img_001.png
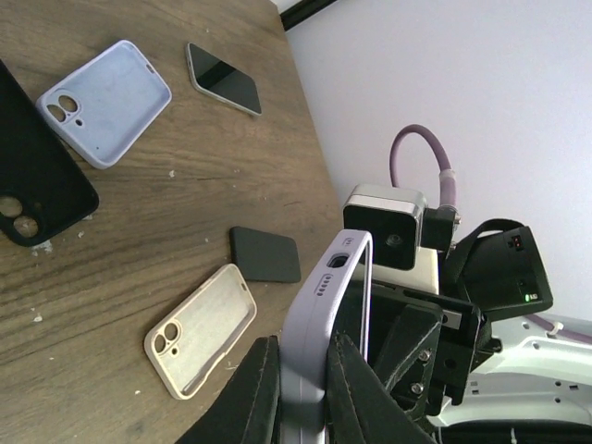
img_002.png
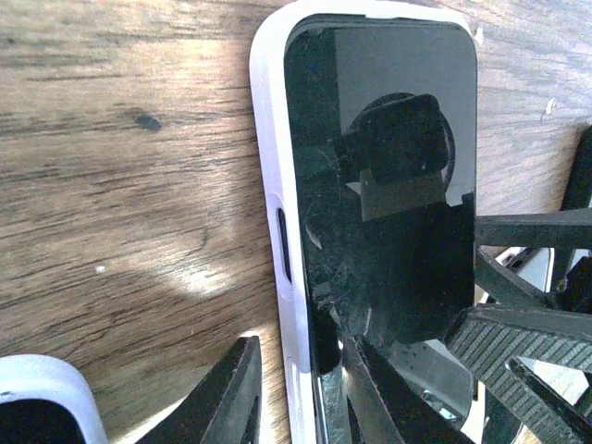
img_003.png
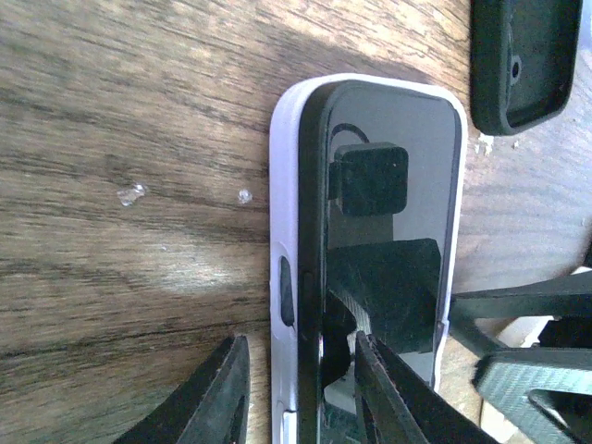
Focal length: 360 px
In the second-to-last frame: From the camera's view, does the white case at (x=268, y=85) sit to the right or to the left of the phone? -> Left
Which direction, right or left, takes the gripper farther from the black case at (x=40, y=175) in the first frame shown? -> Right
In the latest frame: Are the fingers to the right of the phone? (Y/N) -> N
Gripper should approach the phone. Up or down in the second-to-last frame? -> Up
